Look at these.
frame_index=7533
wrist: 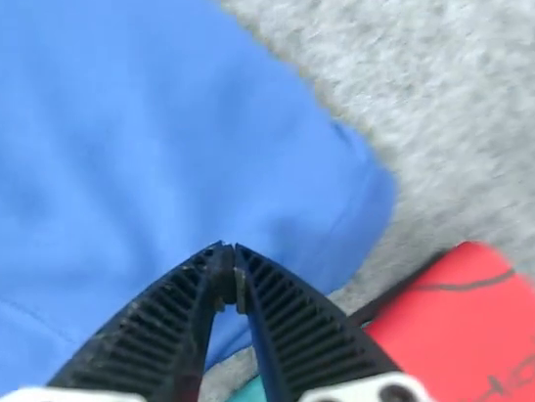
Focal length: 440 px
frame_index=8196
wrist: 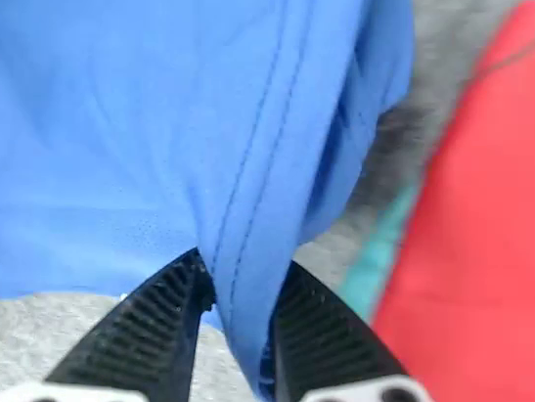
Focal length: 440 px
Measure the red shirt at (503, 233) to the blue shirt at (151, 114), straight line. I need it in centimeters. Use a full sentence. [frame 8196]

The estimated distance from the blue shirt at (151, 114) to the red shirt at (503, 233) is 12.6 cm.

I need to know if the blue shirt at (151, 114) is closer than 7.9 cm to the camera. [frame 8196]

no

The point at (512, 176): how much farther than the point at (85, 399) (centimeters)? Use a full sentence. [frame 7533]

Along the optical axis, the point at (512, 176) lies beyond the point at (85, 399) by 10.0 cm.

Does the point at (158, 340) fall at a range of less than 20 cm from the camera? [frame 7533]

yes

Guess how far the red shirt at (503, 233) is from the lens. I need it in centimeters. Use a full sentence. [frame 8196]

From the lens, the red shirt at (503, 233) is about 14.7 cm away.

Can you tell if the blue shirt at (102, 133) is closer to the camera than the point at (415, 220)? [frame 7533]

yes

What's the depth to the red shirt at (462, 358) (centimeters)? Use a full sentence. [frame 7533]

The photo places the red shirt at (462, 358) at a depth of 15.6 cm.

